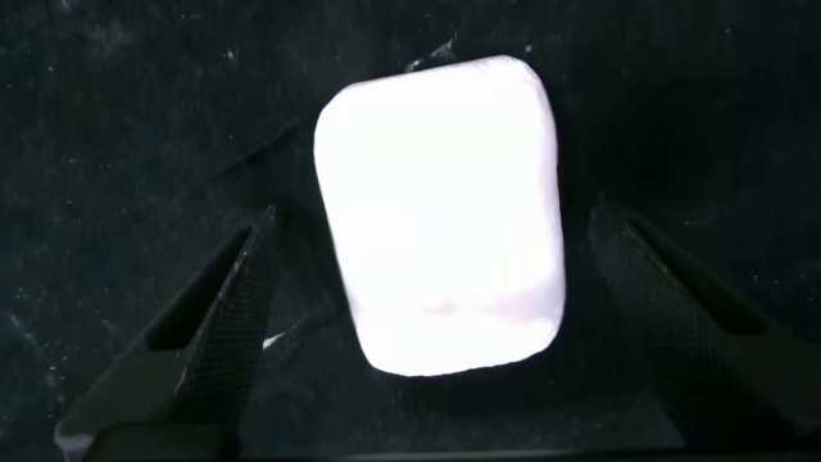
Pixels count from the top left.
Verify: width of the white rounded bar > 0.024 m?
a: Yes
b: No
a: Yes
